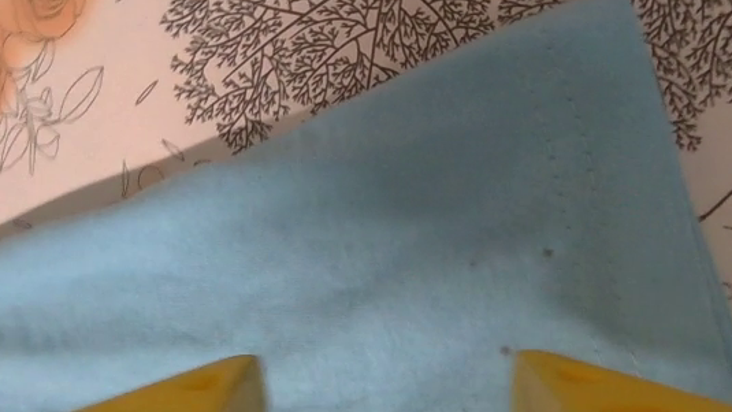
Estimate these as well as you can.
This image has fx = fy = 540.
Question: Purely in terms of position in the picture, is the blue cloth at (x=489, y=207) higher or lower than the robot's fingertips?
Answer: higher

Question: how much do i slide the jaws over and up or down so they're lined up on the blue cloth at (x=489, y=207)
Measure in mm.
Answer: 22 right, 18 up

